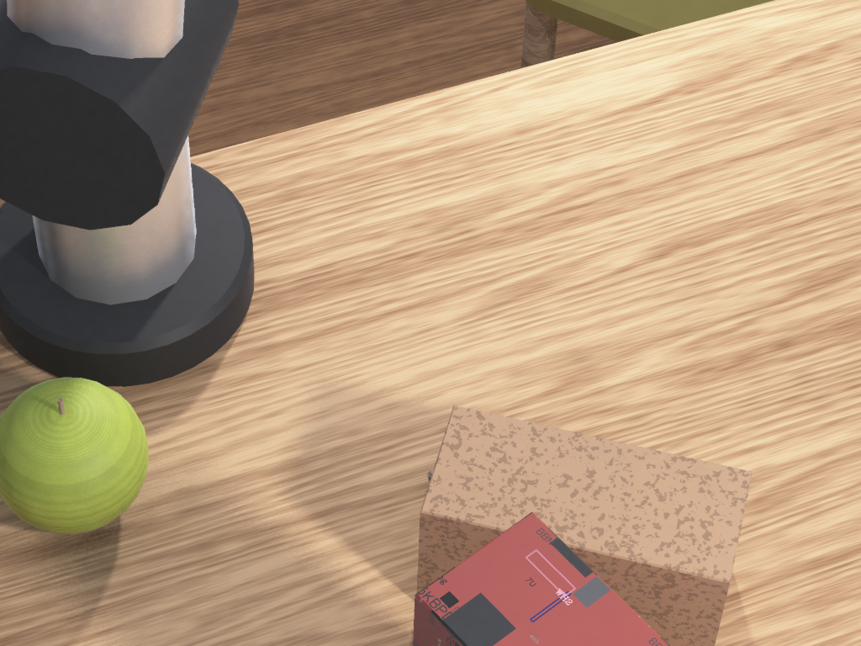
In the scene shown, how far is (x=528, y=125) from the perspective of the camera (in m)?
1.284

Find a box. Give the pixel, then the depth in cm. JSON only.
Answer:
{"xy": [596, 509], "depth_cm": 103.2}

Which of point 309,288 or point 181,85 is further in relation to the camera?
point 309,288

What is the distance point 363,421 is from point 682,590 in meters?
0.208

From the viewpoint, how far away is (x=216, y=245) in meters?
1.178

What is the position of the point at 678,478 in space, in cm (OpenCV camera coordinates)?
(11.3, 7.1, 104.3)

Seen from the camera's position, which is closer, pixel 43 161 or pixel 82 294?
pixel 43 161

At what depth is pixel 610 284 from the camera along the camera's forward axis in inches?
47.80

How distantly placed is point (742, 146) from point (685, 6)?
62.1 centimetres

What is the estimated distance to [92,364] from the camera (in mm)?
1145

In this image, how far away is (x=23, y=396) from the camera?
1.084m

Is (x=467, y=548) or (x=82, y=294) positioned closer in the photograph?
(x=467, y=548)

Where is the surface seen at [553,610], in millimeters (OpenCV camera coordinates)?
(48, 112, 898)

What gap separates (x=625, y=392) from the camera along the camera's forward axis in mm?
1170

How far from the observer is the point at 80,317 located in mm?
1147

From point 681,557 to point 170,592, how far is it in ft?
0.811

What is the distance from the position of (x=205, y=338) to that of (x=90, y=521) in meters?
0.127

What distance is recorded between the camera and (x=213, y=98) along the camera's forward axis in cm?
243.2
